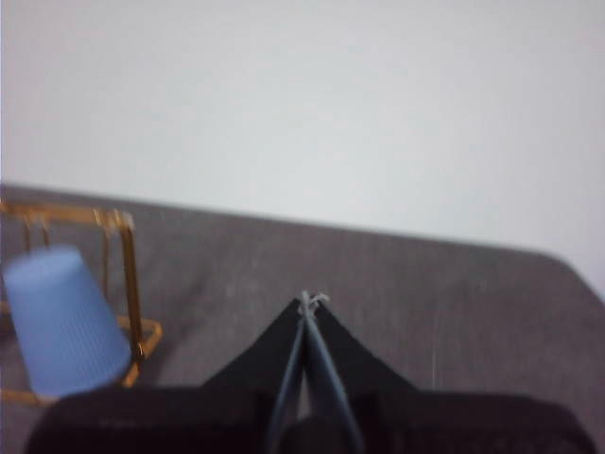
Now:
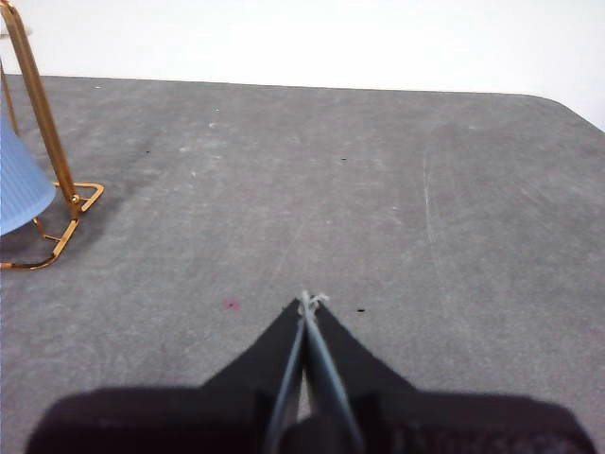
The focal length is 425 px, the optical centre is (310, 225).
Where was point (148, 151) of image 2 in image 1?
[201, 291]
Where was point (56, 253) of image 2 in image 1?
hidden
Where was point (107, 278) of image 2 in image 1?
hidden
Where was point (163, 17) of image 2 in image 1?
[225, 164]
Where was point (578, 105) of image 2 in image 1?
[587, 261]
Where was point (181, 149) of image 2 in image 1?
[227, 290]
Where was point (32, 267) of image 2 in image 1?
hidden
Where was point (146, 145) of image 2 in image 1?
[200, 284]
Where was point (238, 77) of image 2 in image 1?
[281, 212]
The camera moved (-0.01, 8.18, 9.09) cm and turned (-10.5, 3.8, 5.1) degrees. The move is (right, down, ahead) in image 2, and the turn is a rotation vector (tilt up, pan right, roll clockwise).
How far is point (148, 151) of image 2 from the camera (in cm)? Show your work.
Match in image 1: (201, 291)
Lens distortion: small
With the camera's turn undone = (201, 291) rotated by (10.5, -3.8, -5.1) degrees = (175, 224)
Disparity in y = 224 - 151 = 73 px
Pixels from centre = 224 - 225 = -1 px
Depth = (focal length · move down - pixels from centre · move ahead) / disparity = (425 · 8.18 - (-1) · 9.09) / 73 = (3476.5 - (-9.09)) / 73 = 3485.59 / 73 = 47.7 cm
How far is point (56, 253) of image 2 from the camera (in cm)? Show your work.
Match in image 1: hidden, so can't triangulate
Depth by eye ≈ 32.5 cm
